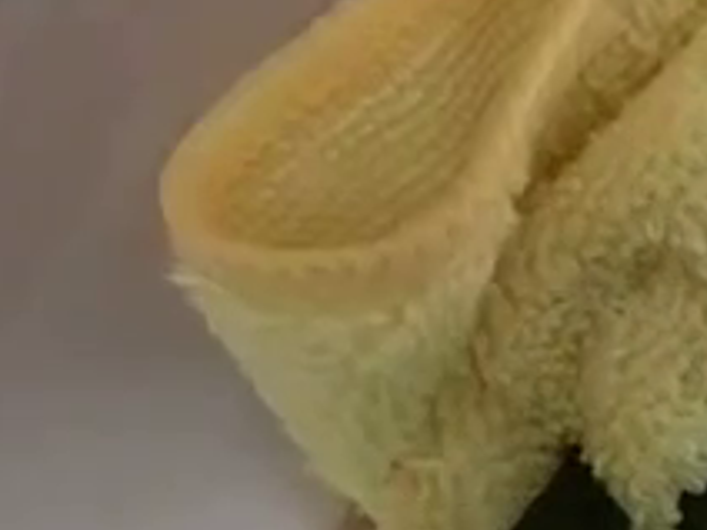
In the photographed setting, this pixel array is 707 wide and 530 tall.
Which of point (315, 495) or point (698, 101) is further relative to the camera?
point (315, 495)

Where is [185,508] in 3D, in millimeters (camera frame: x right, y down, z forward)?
(-16, 23, 106)

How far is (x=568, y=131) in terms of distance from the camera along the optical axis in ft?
0.31

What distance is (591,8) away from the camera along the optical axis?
9.2 centimetres

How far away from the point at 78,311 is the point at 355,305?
0.073 ft

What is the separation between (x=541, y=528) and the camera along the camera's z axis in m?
0.08

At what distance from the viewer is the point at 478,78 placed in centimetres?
9.4

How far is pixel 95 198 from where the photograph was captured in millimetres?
88

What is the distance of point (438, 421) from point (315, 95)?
0.03 metres

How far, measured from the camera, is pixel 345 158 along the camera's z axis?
94mm

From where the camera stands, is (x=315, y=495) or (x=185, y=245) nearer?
(x=185, y=245)

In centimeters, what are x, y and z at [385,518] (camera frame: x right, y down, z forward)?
(0.3, 2.5, 10.5)

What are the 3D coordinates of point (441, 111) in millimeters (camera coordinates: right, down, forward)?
(8, -13, 94)

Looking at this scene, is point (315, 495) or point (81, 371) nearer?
point (81, 371)

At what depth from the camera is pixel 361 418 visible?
0.10 meters

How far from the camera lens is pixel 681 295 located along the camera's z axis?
0.09m

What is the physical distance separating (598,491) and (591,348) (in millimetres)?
13

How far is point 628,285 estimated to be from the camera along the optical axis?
0.304ft

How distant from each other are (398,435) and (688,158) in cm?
3.7
